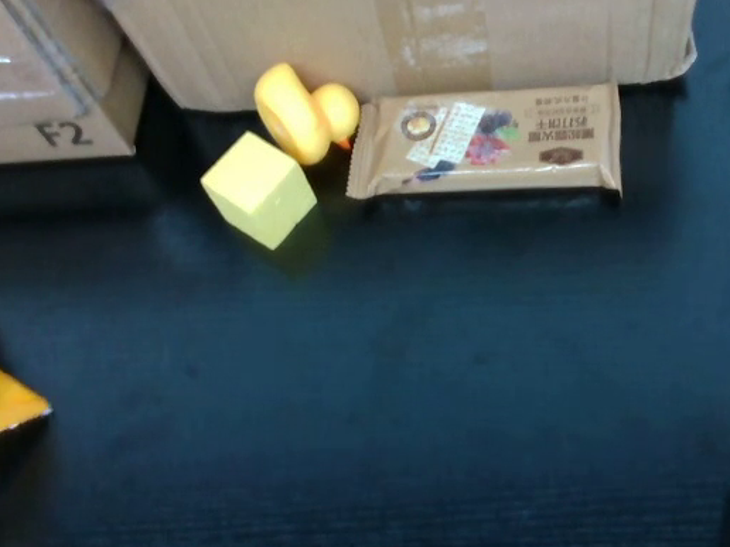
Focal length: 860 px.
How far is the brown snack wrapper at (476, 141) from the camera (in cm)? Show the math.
True size: about 13.3 cm
Edges: (356, 144), (619, 138)
Size in pixels = sqrt((619 - 356)^2 + (144 - 138)^2) = 263 px
Distance = focal length * true size / size in pixels = 860 * 13.3 / 263 = 43.5 cm
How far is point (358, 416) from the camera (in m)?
0.390
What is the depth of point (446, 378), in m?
0.392
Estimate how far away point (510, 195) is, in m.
0.436
